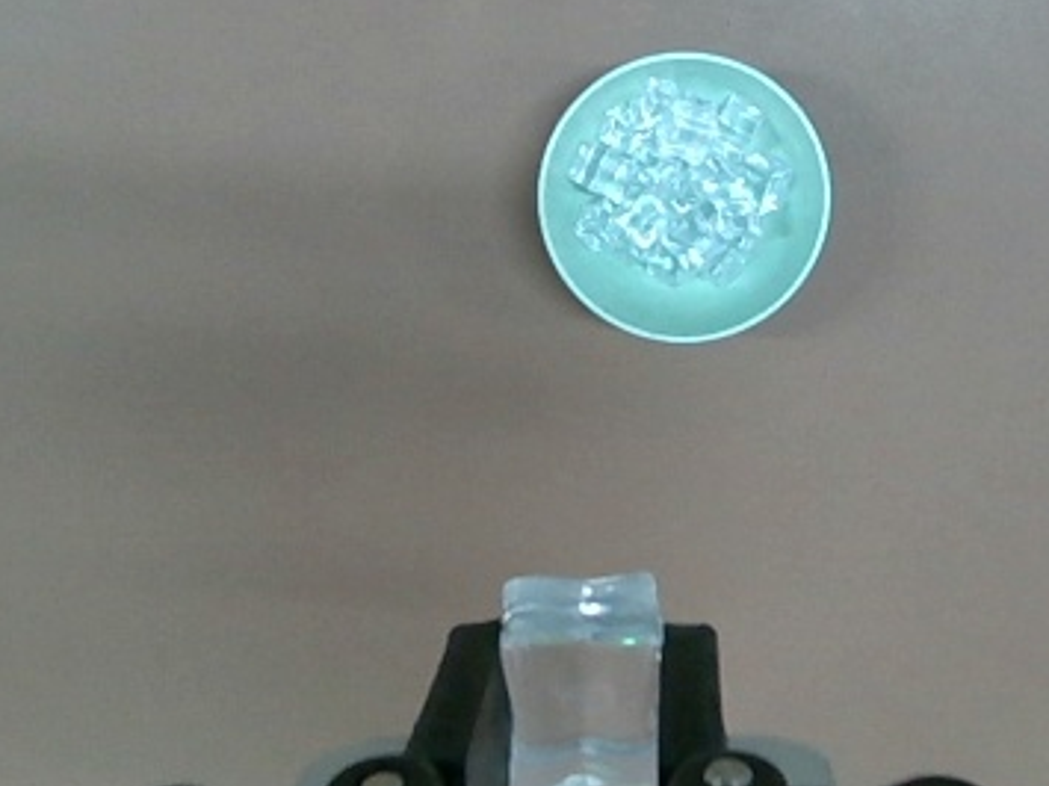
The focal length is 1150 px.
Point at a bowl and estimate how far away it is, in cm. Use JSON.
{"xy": [681, 311], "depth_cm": 55.7}
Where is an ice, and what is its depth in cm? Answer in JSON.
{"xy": [580, 636], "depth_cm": 15.0}
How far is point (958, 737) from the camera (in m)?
0.63
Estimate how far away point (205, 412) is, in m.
0.60
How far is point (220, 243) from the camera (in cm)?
58.7
